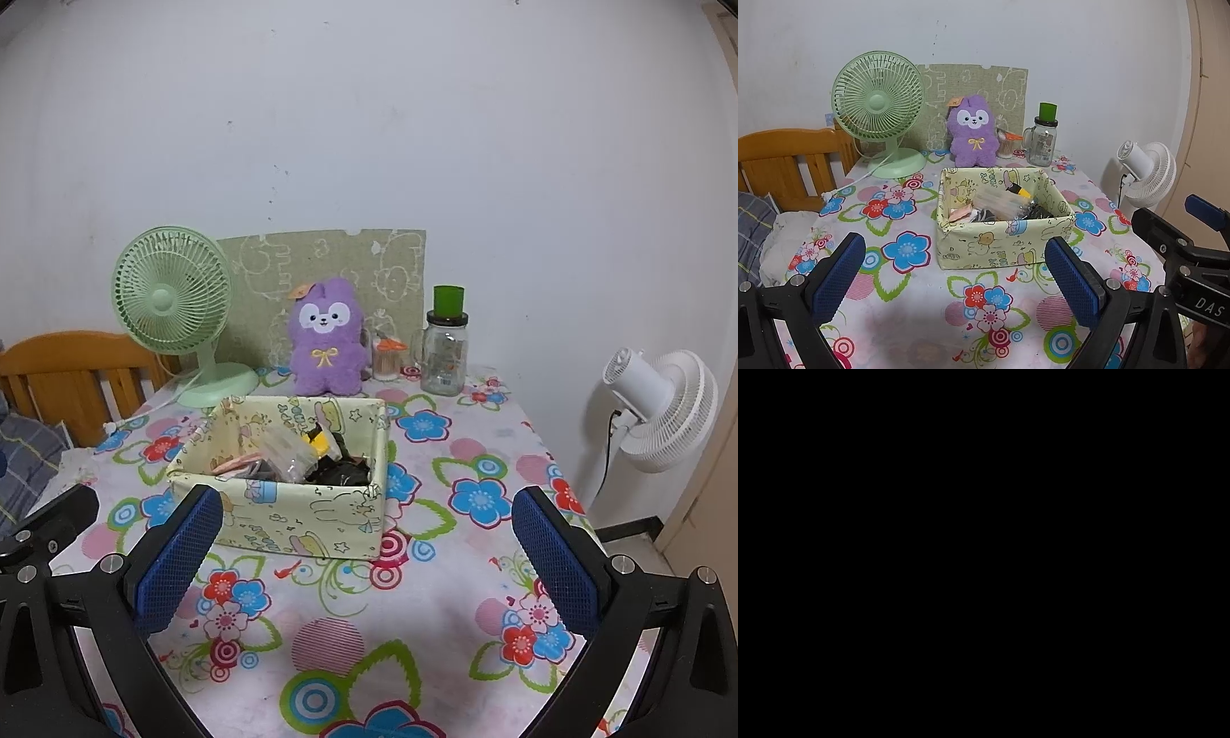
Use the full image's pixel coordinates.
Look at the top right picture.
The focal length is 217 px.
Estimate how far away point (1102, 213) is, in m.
0.413
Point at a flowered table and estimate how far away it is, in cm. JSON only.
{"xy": [916, 314], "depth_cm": 24.2}
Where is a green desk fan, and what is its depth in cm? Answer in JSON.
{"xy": [881, 113], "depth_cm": 44.2}
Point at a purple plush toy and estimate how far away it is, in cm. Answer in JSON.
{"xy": [973, 135], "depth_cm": 58.9}
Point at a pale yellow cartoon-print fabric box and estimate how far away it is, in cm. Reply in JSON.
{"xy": [1001, 240], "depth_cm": 27.1}
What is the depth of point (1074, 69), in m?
0.615
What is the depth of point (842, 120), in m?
0.445
